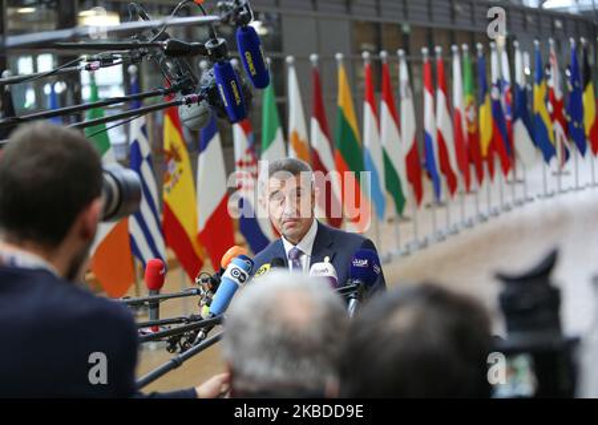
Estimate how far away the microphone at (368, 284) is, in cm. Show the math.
Opposite edges: (368, 248), (351, 315)
Actual size across the line of sight ≈ 18.0 cm
Size in the image = √((368 − 351)² + (315 − 248)²) = 69 px
Focal length ≈ 1050 px
Distance = focal length × actual size ÷ size in the image = 1050 × 18.0 ÷ 69 = 273.9 cm
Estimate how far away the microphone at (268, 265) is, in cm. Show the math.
Opposite edges: (255, 271), (286, 263)
Actual size across the line of sight ≈ 8.4 cm
Size in the image = √((286 − 255)² + (271 − 263)²) = 32 px
Distance = focal length × actual size ÷ size in the image = 1050 × 8.4 ÷ 32 = 275.6 cm
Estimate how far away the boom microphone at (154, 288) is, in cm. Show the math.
Opposite edges: (155, 258), (155, 331)
Actual size across the line of sight ≈ 19.8 cm
Size in the image = 331 − 258 = 73 px
Distance = focal length × actual size ÷ size in the image = 1050 × 19.8 ÷ 73 = 284.8 cm
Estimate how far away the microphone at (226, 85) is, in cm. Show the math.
Opposite edges: (212, 38), (240, 121)
Actual size across the line of sight ≈ 22.8 cm
Size in the image = √((240 − 212)² + (121 − 38)²) = 88 px
Distance = focal length × actual size ÷ size in the image = 1050 × 22.8 ÷ 88 = 272.0 cm
